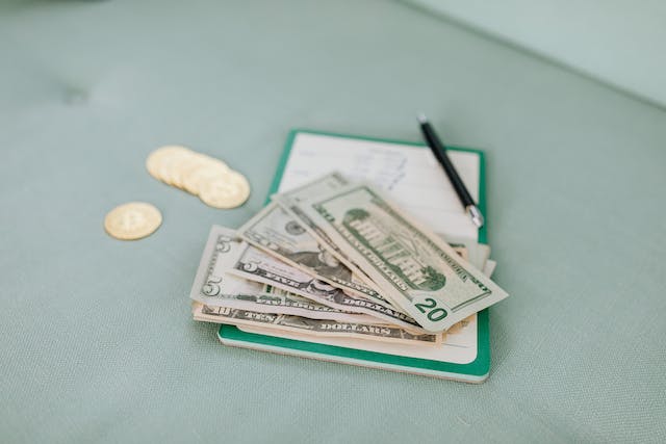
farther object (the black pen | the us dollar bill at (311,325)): the black pen
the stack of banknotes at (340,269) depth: 556 mm
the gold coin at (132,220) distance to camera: 601 mm
